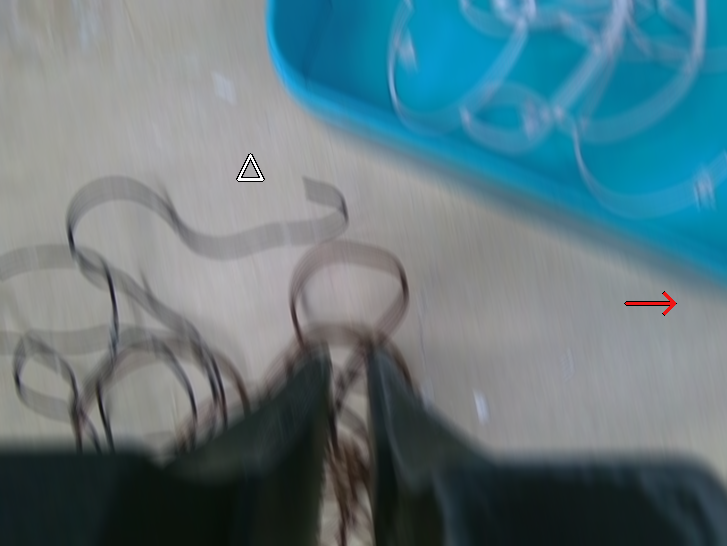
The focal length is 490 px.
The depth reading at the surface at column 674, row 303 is 18.0 cm.
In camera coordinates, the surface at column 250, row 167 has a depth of 18.7 cm.
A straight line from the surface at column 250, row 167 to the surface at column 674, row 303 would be 16.8 cm long.
